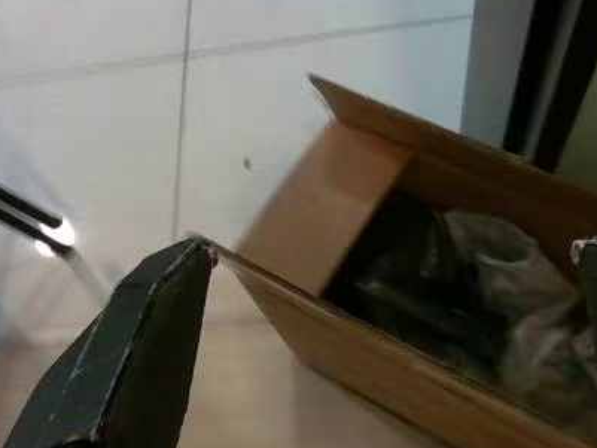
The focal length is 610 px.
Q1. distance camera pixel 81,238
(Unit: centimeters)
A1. ~88.9 cm

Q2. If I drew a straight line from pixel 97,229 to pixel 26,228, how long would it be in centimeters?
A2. ~9.7 cm

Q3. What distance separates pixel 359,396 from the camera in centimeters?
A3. ~76.5 cm

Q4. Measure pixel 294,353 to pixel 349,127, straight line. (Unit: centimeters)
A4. ~34.4 cm

